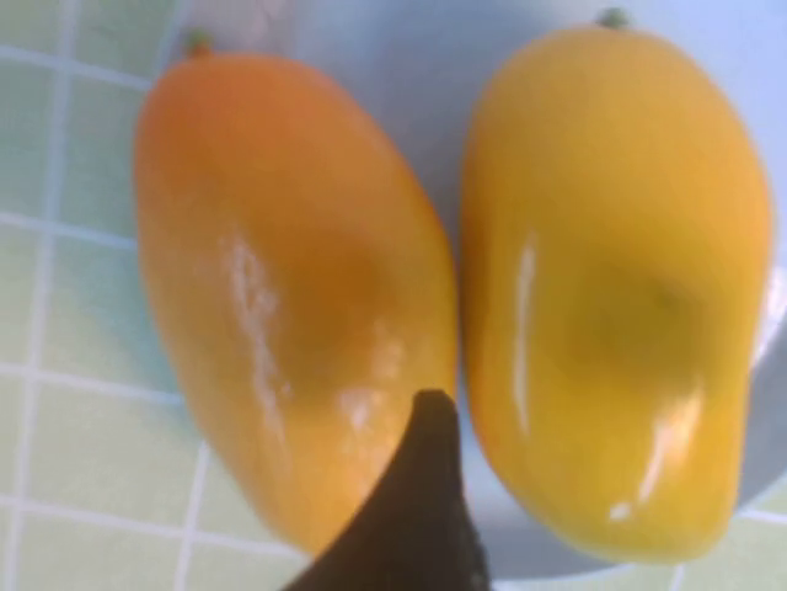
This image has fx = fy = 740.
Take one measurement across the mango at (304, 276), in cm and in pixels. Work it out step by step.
Real span: about 6.8 cm
Edge pixels: (162, 340), (437, 218)
Span in pixels = sqrt((437 - 162)^2 + (340 - 218)^2) = 301 px
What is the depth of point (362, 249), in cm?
15.2
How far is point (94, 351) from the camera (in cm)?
21.4
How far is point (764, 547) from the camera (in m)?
0.238
